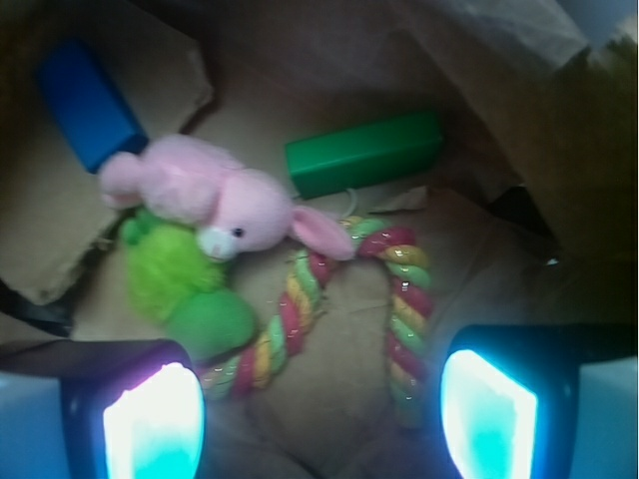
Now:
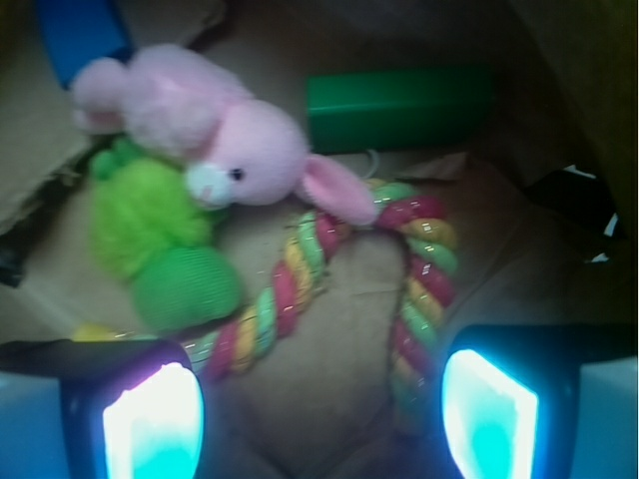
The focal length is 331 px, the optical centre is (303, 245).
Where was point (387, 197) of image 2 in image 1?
[364, 232]
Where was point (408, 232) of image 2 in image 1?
[385, 257]
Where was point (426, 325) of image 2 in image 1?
[412, 334]
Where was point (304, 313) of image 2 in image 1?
[309, 333]
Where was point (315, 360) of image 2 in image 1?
[324, 371]
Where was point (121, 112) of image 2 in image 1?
[141, 194]
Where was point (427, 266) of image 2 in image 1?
[406, 284]
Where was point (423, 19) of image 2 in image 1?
[378, 76]
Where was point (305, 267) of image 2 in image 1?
[304, 296]
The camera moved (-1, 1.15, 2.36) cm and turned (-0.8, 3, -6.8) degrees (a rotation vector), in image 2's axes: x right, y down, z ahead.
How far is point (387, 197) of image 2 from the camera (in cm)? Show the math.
Match in image 1: (364, 232)
Lens distortion: small
With the camera's turn undone = (364, 232) rotated by (0.8, -3, 6.8) degrees = (348, 234)
Shift in x = 348 - 387 = -39 px
Pixels from centre = 348 - 303 = 45 px
Depth = (focal length * move right - pixels from centre * move ahead) / shift = (331 * (-1) - 45 * 2.36) / (-39) = (-331 - 106.2) / (-39) = -437.2 / (-39) = 11.2 cm
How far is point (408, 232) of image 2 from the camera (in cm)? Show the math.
Match in image 1: (385, 257)
Lens distortion: small
With the camera's turn undone = (385, 257) rotated by (0.8, -3, 6.8) degrees = (365, 261)
Shift in x = 365 - 408 = -43 px
Pixels from centre = 365 - 303 = 62 px
Depth = (focal length * move right - pixels from centre * move ahead) / shift = (331 * (-1) - 62 * 2.36) / (-43) = (-331 - 146.32) / (-43) = -477.32 / (-43) = 11.1 cm
